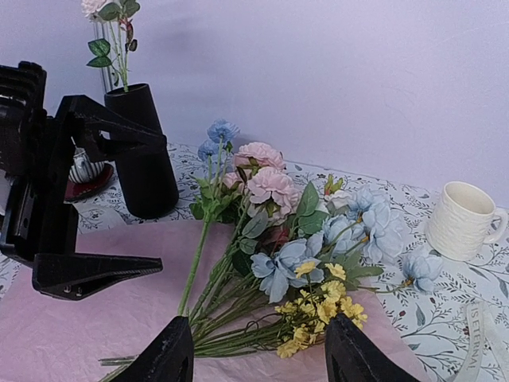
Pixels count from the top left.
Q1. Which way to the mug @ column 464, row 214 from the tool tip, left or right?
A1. Right!

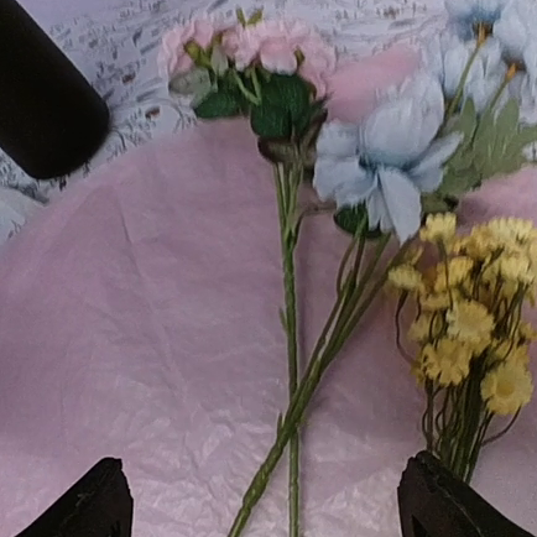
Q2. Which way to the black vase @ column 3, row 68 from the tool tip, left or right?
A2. Left!

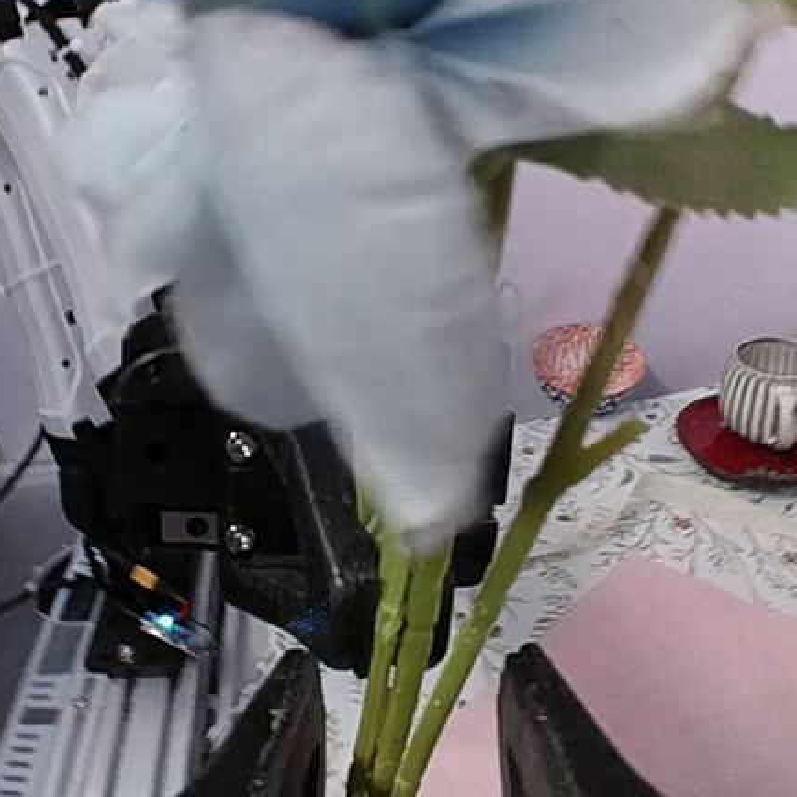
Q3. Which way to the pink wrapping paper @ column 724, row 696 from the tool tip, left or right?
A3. Right!

